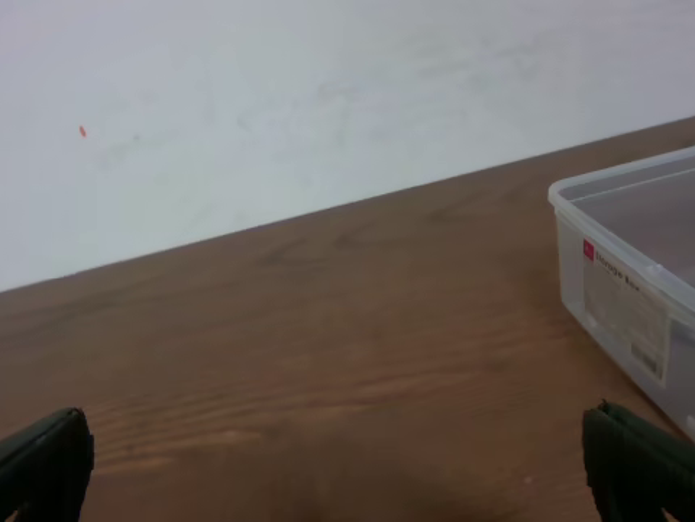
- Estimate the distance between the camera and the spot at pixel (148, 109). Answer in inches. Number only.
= 20.6
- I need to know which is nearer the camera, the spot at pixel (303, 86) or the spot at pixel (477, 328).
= spot at pixel (477, 328)
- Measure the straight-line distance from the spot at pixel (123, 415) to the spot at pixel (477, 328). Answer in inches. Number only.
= 11.2
